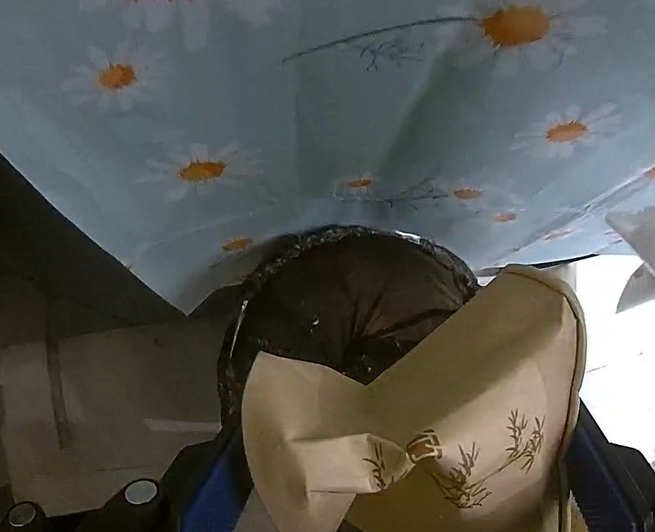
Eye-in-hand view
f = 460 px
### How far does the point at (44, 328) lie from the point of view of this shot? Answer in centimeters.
81.0 cm.

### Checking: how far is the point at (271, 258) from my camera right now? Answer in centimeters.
36.7 cm.

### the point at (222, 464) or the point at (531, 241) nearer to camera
The point at (222, 464).

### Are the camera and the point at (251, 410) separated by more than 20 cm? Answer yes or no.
No.

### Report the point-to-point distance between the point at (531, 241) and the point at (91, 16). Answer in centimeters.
42.8 cm.

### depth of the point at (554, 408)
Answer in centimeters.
8.0 cm.

